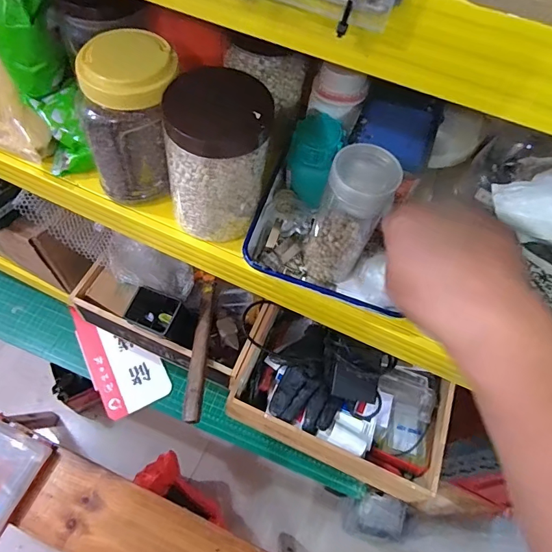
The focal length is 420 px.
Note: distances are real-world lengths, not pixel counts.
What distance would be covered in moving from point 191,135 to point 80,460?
3.115ft

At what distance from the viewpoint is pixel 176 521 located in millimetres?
965

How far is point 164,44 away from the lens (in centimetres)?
37.0

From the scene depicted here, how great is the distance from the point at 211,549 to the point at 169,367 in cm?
40.8

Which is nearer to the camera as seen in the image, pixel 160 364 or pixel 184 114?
pixel 184 114

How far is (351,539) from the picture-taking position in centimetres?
135.3

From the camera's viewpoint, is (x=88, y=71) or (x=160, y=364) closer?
(x=88, y=71)

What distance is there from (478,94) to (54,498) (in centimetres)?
111.3

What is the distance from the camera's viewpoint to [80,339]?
0.942 metres

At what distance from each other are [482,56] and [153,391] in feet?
2.852

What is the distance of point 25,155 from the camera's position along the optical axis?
44.7cm

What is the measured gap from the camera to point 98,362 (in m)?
0.924

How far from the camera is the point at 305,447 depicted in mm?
700

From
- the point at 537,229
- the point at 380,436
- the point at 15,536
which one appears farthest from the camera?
the point at 15,536

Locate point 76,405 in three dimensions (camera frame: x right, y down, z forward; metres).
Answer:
(-0.676, 0.430, 1.378)

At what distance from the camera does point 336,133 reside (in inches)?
16.76

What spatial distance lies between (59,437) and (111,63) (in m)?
1.410

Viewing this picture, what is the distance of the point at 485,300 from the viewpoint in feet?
0.856

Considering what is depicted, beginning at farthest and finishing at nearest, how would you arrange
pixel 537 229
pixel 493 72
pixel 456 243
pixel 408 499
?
1. pixel 408 499
2. pixel 537 229
3. pixel 456 243
4. pixel 493 72

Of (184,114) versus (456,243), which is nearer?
(456,243)

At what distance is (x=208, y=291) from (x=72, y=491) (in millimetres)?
598

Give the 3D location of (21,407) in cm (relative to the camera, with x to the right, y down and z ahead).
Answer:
(-91.8, 46.8, 145.8)

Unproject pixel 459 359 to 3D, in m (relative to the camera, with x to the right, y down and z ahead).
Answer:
(0.109, 0.050, 0.270)
